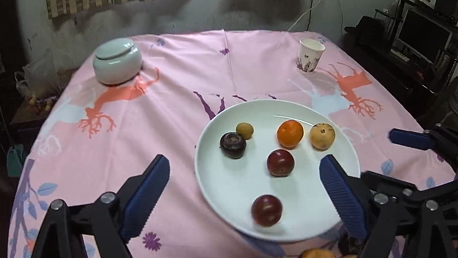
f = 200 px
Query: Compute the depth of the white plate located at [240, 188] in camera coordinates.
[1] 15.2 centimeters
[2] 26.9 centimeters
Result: 2
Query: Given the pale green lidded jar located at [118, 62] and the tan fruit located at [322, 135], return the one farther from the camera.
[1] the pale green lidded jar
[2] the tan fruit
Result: 1
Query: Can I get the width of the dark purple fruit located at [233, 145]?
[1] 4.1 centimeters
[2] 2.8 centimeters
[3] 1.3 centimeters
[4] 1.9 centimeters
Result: 1
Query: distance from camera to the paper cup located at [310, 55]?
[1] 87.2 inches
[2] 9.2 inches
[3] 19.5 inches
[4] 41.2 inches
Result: 3
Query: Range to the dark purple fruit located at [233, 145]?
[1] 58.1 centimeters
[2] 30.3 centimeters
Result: 2
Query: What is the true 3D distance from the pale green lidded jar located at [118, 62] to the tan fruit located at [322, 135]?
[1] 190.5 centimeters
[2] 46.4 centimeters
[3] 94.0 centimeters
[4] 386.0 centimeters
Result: 2
